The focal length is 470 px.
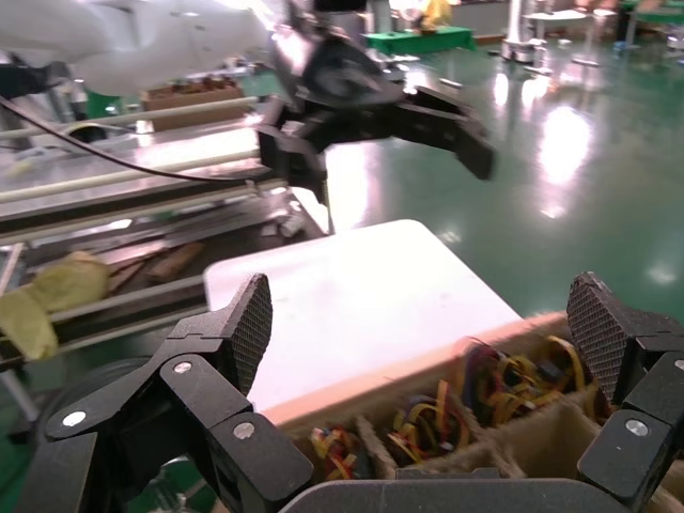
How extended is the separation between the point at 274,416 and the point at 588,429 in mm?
294

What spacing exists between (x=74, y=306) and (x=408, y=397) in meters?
1.299

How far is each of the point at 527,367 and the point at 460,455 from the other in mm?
131

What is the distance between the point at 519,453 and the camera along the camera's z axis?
1.406 ft

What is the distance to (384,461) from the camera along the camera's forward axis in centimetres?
39.7

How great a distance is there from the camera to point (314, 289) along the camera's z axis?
3.524ft

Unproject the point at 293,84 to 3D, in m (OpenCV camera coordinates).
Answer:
(-0.036, -0.129, 0.358)

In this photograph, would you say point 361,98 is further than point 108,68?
No

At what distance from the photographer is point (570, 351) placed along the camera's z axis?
45.7 centimetres

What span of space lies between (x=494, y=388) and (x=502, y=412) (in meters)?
0.027

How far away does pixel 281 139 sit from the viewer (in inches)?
10.88

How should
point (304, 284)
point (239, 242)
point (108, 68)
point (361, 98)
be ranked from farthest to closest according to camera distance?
point (239, 242), point (304, 284), point (108, 68), point (361, 98)

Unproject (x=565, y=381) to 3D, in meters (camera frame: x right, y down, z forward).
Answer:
(0.229, 0.127, 0.453)

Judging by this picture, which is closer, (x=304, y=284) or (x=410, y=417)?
(x=410, y=417)

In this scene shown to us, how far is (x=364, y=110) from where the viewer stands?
1.041 ft

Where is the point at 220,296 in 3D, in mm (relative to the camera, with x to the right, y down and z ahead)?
(-269, 90, 1077)

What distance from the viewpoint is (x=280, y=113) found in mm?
313

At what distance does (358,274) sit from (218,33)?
672 millimetres

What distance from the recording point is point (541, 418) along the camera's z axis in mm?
423

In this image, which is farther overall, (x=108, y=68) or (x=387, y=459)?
(x=108, y=68)

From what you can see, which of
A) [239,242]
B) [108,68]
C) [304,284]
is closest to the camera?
[108,68]

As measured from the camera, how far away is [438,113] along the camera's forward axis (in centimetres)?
30.8

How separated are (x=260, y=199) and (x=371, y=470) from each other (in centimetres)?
188.1
